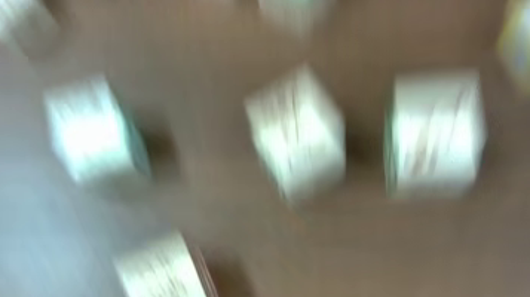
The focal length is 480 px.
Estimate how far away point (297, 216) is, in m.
0.226
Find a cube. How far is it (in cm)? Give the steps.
Position in the image: (434, 141)
Edges: (386, 133), (484, 133)
Apparent span = 484 - 386 = 98 px
True span ≈ 3.9 cm
Distance = focal length × true span / apparent span = 480 × 3.9 / 98 = 19.1 cm
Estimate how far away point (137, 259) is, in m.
0.236
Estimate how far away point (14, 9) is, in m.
0.254
